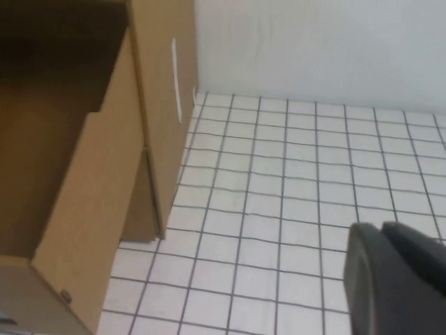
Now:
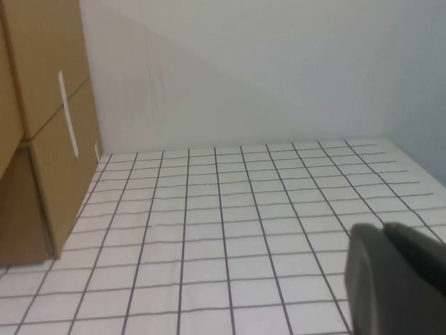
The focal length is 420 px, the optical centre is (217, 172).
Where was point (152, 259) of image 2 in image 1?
[249, 262]
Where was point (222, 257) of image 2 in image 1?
[317, 277]
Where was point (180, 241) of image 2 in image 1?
[276, 243]
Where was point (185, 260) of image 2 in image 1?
[281, 271]
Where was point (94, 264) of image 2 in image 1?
[195, 256]
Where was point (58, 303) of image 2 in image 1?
[165, 298]
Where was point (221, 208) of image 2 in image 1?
[319, 202]
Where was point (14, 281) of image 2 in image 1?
[125, 260]
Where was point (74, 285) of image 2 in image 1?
[179, 278]
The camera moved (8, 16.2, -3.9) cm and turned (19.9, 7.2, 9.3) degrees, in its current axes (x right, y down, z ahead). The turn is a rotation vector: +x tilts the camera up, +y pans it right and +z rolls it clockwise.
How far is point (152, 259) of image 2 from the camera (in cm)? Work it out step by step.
Match in image 1: (249, 262)
Lens distortion: small
Without the rotation = (249, 262) rotated by (-19.9, -7.2, -9.3) degrees = (226, 430)
Disparity in y = 430 - 259 = 171 px
Pixels from centre = 430 - 172 = 258 px
Depth = (focal length · move down - pixels from centre · move ahead) / disparity = (420 · 16.2 - 258 · (-3.9)) / 171 = (6804 - (-1006.2)) / 171 = 7810.2 / 171 = 45.7 cm
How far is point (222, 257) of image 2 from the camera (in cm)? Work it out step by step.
Match in image 1: (317, 277)
Lens distortion: small
Without the rotation = (317, 277) rotated by (-19.9, -7.2, -9.3) degrees = (304, 431)
Disparity in y = 431 - 257 = 174 px
Pixels from centre = 431 - 172 = 259 px
Depth = (focal length · move down - pixels from centre · move ahead) / disparity = (420 · 16.2 - 259 · (-3.9)) / 174 = (6804 - (-1010.1)) / 174 = 7814.1 / 174 = 44.9 cm
